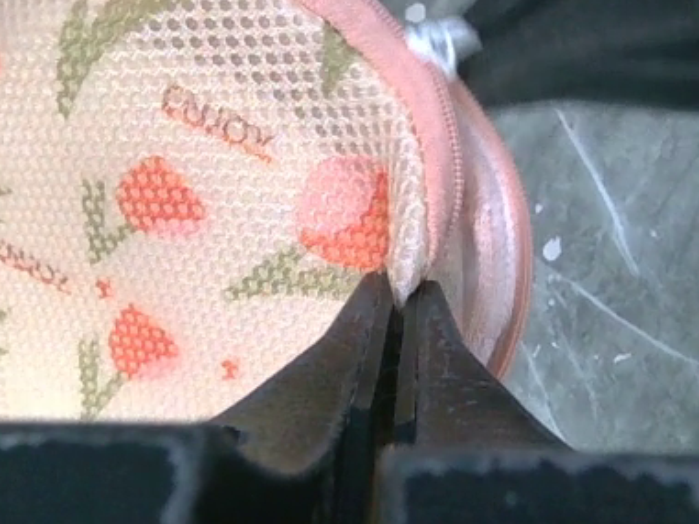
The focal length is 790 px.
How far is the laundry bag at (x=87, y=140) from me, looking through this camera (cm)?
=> Approximately 16.1 centimeters.
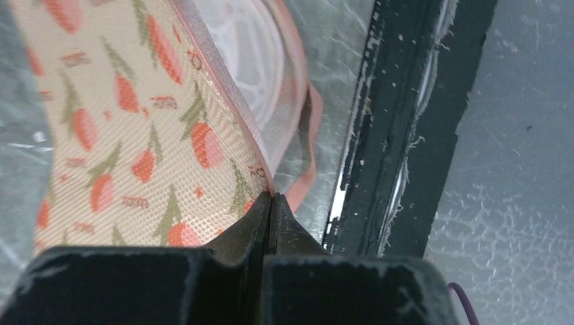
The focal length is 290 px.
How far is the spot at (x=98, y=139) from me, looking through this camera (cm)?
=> Approximately 22.4 centimeters.
